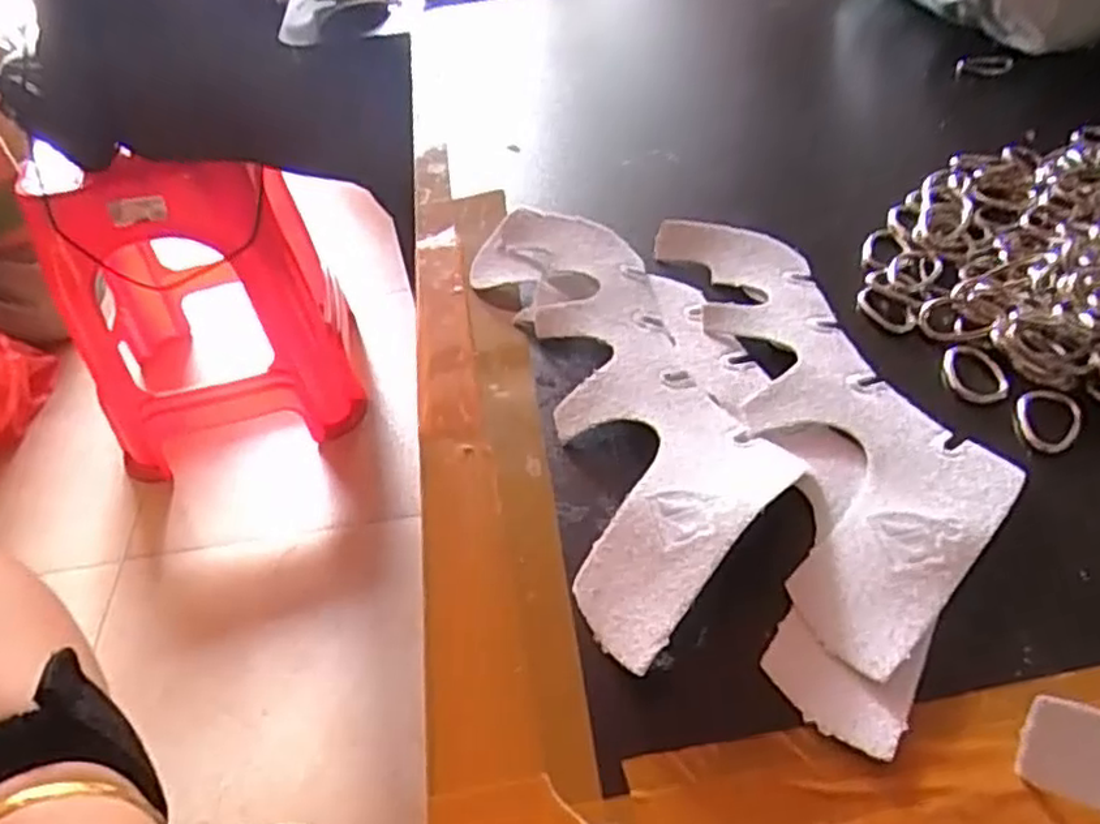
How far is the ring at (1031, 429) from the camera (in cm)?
28.2
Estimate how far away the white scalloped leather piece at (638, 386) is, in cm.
30.7
